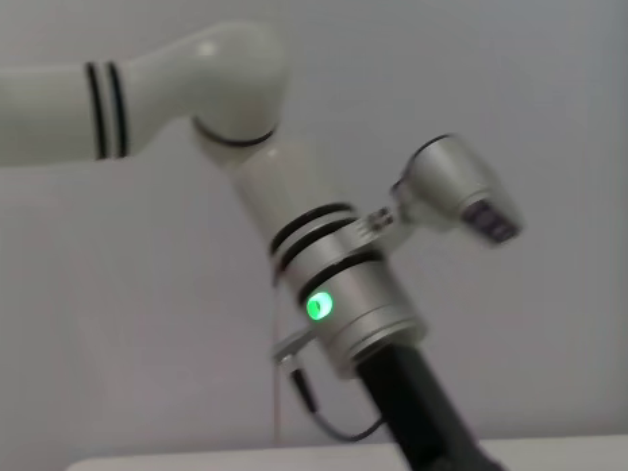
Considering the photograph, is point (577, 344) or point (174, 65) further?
point (577, 344)

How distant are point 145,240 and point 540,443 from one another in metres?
0.43

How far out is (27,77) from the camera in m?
0.44

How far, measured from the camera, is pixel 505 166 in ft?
2.66

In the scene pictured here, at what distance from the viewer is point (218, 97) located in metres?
0.49

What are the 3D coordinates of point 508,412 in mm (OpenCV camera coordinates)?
(195, 177, 830)

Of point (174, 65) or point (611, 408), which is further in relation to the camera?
point (611, 408)

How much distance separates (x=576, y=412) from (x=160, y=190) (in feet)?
1.54

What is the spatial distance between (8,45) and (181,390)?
357mm

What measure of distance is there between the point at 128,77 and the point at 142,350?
37.8cm

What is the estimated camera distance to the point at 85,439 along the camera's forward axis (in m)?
0.78

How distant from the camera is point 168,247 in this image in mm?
776

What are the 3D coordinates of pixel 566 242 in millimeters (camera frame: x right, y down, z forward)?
(254, 7, 825)

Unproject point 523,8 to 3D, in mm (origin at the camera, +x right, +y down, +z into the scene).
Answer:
(205, -223, 800)

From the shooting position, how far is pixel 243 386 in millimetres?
797

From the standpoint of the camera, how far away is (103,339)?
0.78 metres

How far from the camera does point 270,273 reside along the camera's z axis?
31.11 inches

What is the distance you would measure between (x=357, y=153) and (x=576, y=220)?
0.23 m

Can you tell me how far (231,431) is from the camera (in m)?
0.80

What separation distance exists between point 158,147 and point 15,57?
0.489ft

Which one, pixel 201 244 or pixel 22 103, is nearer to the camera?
pixel 22 103
